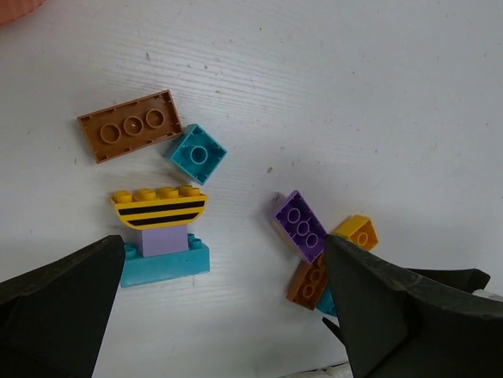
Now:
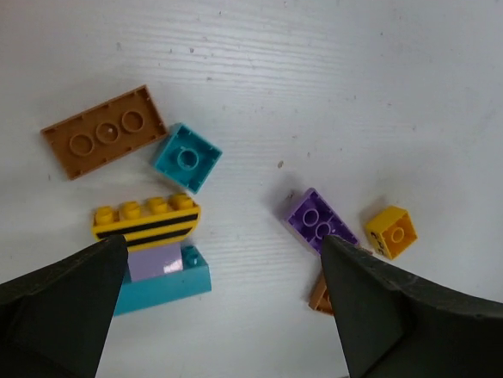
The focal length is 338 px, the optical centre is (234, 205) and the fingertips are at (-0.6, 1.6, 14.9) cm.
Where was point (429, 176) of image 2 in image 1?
[387, 191]
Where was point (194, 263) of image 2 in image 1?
[197, 245]
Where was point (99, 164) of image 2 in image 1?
[123, 152]
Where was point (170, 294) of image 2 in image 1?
[175, 271]
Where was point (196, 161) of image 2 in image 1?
[205, 157]
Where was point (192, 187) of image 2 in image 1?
[200, 179]
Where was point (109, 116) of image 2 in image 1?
[136, 112]
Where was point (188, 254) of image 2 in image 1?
[191, 238]
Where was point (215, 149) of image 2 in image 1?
[221, 148]
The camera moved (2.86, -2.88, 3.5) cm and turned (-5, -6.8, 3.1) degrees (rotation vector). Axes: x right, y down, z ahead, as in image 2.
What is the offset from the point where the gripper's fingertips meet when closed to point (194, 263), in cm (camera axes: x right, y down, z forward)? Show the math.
In image 1: (197, 245)
Lens distortion: small
Without the rotation = (197, 245) rotated by (5, 6.8, -3.1) degrees = (239, 216)
Disparity in y = 216 - 263 = -47 px
Pixels from centre = 216 - 205 = 11 px
Depth = (focal length * move down - pixels from centre * move ahead) / disparity = (338 * (-2.88) - 11 * 3.5) / (-47) = (-973.44 - 38.5) / (-47) = -1011.94 / (-47) = 21.5 cm
Right of the camera = (x - centre x) * depth / focal length = (194 - 234) * 21.5 / 338 = -2.5 cm
Down from the camera = (y - centre y) * depth / focal length = (263 - 205) * 21.5 / 338 = 3.7 cm
From the fingertips = (right, down, depth) - fingertips = (-2.5, 3.7, 21.5) - (-0.6, 1.6, 14.9) = (-1.9, 2.1, 6.6) cm
Between the fingers? no
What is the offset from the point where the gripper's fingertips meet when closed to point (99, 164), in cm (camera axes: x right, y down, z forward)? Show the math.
In image 1: (123, 152)
Lens distortion: small
Without the rotation = (123, 152) rotated by (5, 6.8, -3.1) degrees = (161, 128)
Disparity in x = 161 - 99 = 62 px
Pixels from centre = 161 - 234 = -73 px
Depth = (focal length * move right - pixels from centre * move ahead) / disparity = (338 * 2.86 - (-73) * 3.5) / 62 = (966.68 - (-255.5)) / 62 = 1222.18 / 62 = 19.7 cm
Right of the camera = (x - centre x) * depth / focal length = (99 - 234) * 19.7 / 338 = -7.9 cm
Down from the camera = (y - centre y) * depth / focal length = (164 - 205) * 19.7 / 338 = -2.4 cm
From the fingertips = (right, down, depth) - fingertips = (-7.9, -2.4, 19.7) - (-0.6, 1.6, 14.9) = (-7.3, -4.0, 4.8) cm
Between the fingers? no
